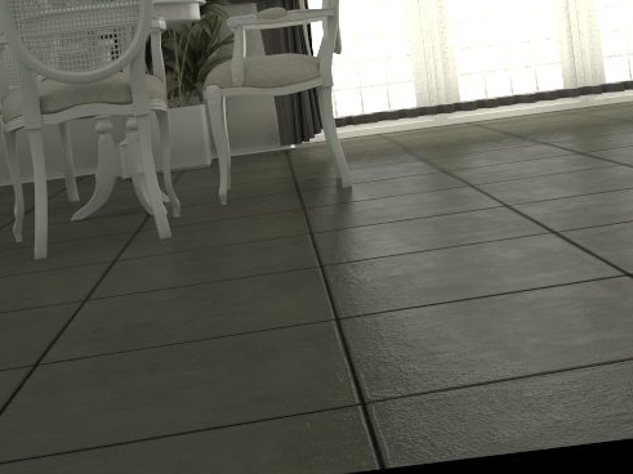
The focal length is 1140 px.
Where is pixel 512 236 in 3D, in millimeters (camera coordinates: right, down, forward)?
(516, 1, 3015)

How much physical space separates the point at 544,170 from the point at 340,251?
1458 mm

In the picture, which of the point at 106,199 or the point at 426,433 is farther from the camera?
the point at 106,199

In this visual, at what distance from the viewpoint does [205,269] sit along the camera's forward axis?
3.15 m

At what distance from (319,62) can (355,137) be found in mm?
2776

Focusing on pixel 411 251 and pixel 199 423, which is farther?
pixel 411 251

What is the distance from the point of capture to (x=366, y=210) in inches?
153

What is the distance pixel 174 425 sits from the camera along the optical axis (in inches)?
71.5

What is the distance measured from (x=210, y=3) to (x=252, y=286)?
12.7 ft

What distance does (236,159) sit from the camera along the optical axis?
685cm

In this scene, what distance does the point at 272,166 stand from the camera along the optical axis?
19.7 feet

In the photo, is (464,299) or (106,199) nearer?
(464,299)

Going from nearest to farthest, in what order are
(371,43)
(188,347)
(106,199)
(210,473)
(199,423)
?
1. (210,473)
2. (199,423)
3. (188,347)
4. (106,199)
5. (371,43)

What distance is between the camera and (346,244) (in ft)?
10.7

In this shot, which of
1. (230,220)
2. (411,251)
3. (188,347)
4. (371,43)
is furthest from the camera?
(371,43)

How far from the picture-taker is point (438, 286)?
253cm

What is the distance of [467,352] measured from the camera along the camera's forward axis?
6.48 ft

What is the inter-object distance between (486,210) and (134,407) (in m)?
1.81

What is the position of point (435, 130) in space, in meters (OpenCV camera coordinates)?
(0.74, -0.65, 7.09)

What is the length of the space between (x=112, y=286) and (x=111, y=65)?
36.8 inches

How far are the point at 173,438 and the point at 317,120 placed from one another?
5.12m

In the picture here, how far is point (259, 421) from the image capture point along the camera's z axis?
177 centimetres

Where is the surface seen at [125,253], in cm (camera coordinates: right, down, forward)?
(-59, 4, 366)
